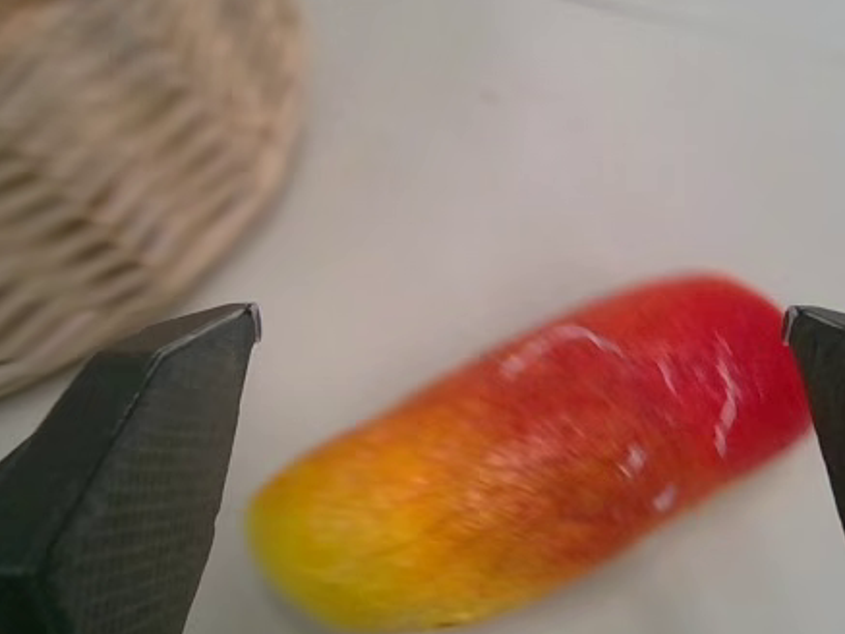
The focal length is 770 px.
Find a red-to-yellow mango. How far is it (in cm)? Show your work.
Location: (540, 451)
Opposite edges: (477, 360), (592, 566)
Size in pixels = sqrt((592 - 477)**2 + (566 - 360)**2) = 236 px
True size ~ 4.5 cm
Distance from the camera = focal length * true size / size in pixels = 770 * 4.5 / 236 = 14.7 cm
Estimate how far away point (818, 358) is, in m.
0.095
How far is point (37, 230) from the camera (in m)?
0.154
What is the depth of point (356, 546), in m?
0.137
